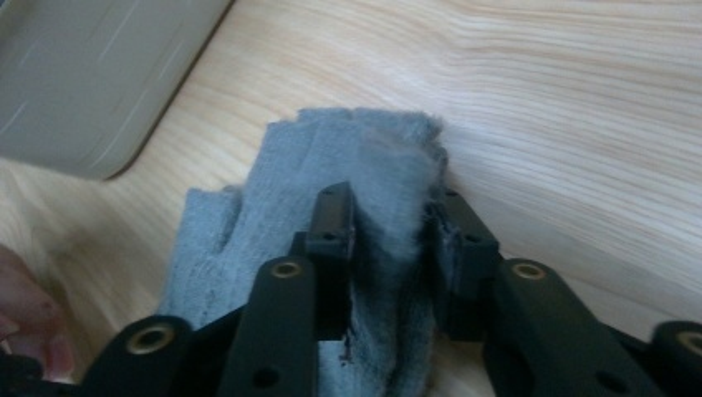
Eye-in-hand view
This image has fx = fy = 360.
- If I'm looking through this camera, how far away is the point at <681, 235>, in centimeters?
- The z-distance from the camera to the point at <681, 235> is 8.9 centimeters.
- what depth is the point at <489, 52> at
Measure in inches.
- The range from the camera to the point at <489, 52> is 4.9 inches.
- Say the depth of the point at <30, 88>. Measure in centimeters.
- The depth of the point at <30, 88> is 13.9 centimeters.
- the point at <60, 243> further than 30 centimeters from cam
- no
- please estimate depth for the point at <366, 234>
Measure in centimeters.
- The point at <366, 234> appears at a camera distance of 8.8 centimeters.
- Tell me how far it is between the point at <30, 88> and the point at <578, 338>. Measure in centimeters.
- The real-world distance between the point at <30, 88> and the point at <578, 338> is approximately 19.1 centimeters.
